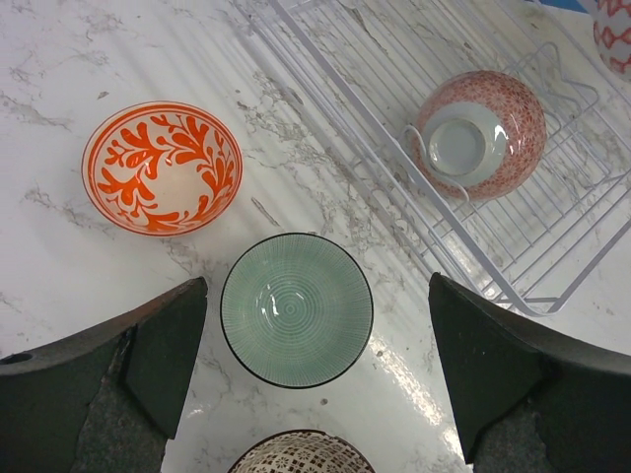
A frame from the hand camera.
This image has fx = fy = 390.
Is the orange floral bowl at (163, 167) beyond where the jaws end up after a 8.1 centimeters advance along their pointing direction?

Yes

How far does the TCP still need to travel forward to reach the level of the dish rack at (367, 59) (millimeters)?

Around 364 millimeters to go.

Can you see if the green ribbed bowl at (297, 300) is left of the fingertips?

Yes

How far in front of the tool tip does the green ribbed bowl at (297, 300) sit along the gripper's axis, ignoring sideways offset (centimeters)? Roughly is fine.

Close to 9 centimeters.

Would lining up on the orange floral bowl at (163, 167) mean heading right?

No

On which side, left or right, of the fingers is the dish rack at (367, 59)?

The answer is right.

